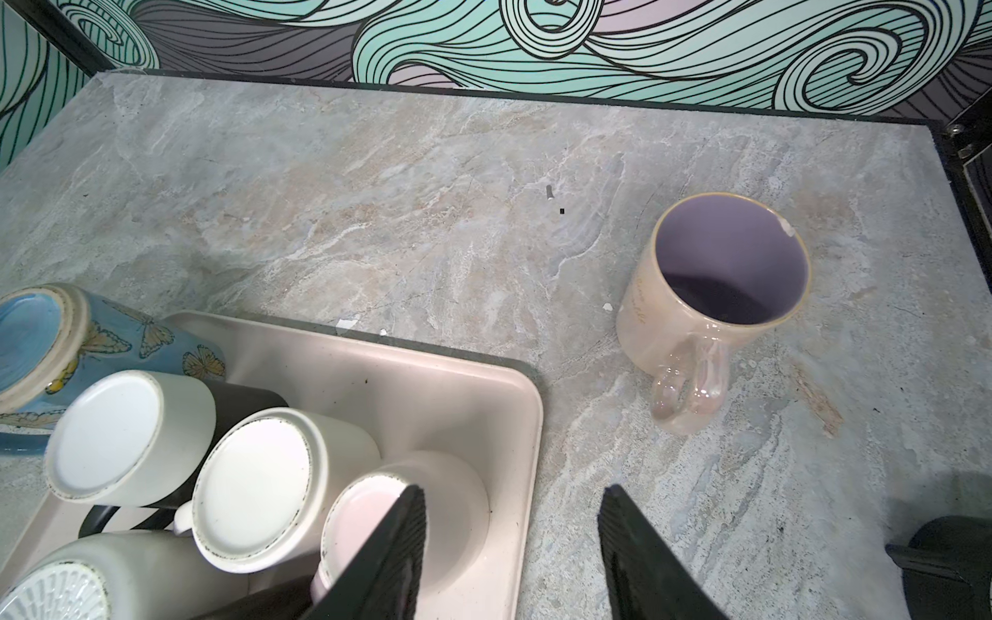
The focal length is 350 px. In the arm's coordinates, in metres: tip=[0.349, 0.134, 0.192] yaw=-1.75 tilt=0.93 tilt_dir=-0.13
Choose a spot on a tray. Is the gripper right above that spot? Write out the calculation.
Tray: at (425, 401)
Going straight down, the gripper lands at: (523, 495)
Gap right in the picture ≈ -0.080 m
Gap up in the picture ≈ 0.067 m
Picture right, in the arm's axes = (cos(yaw), sin(yaw)) = (cos(-1.75), sin(-1.75)) = (-0.178, -0.984)
Picture up, in the arm's axes = (-sin(yaw), cos(yaw)) = (0.984, -0.178)
Move = gap right × picture right + gap up × picture up = -0.080 × (-0.178, -0.984) + 0.067 × (0.984, -0.178) = (0.080, 0.067) m
Target = tip + move = (0.349, 0.134) + (0.080, 0.067) = (0.429, 0.201) m
Length of the move = √(0.080² + 0.067²) = 0.104 m
Lined up (within 0.02 m)? 0.104 ≥ 0.02, so no
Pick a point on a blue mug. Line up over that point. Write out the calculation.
Blue mug: at (94, 328)
Going straight down, the gripper lands at: (523, 495)
Gap right in the picture ≈ -0.270 m
Gap up in the picture ≈ 0.092 m
Picture right, in the arm's axes = (cos(yaw), sin(yaw)) = (cos(-1.75), sin(-1.75)) = (-0.178, -0.984)
Picture up, in the arm's axes = (-sin(yaw), cos(yaw)) = (0.984, -0.178)
Move = gap right × picture right + gap up × picture up = -0.270 × (-0.178, -0.984) + 0.092 × (0.984, -0.178) = (0.139, 0.249) m
Target = tip + move = (0.349, 0.134) + (0.139, 0.249) = (0.488, 0.383) m
Length of the move = √(0.139² + 0.249²) = 0.285 m
Lined up before the move (within 0.02 m)? 0.285 ≥ 0.02, so no
